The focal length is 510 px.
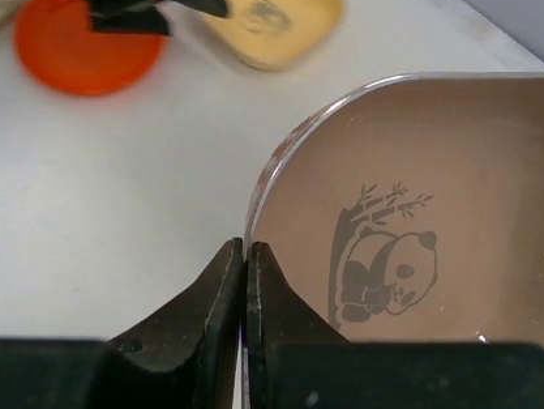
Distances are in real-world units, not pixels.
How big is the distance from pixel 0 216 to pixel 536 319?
0.427m

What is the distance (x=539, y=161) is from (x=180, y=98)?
38.5 centimetres

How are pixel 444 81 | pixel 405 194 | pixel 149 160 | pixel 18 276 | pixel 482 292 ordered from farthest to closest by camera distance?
pixel 149 160
pixel 18 276
pixel 482 292
pixel 405 194
pixel 444 81

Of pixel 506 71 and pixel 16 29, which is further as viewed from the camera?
pixel 506 71

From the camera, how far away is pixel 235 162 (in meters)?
0.497

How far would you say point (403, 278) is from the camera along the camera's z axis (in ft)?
0.664

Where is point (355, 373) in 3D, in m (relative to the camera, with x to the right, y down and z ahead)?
(0.005, 0.011, 0.033)

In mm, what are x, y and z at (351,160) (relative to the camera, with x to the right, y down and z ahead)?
(27, -15, 177)

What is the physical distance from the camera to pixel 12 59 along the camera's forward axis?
0.513 m

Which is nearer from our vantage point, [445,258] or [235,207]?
[445,258]

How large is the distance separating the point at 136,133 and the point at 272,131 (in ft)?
0.439

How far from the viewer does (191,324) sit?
86mm

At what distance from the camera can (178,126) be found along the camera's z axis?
0.505 m

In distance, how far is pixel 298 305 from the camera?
3.78 inches

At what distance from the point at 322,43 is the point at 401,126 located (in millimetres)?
414

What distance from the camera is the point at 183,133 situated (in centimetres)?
50.2

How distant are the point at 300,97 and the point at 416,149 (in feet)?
1.191

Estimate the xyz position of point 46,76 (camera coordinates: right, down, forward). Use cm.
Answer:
(-22.2, -12.6, 49.7)

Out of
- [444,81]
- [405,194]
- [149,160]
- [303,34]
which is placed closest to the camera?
[444,81]

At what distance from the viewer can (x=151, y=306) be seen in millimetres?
438

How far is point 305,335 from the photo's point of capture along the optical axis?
0.268ft

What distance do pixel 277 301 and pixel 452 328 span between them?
0.146 m
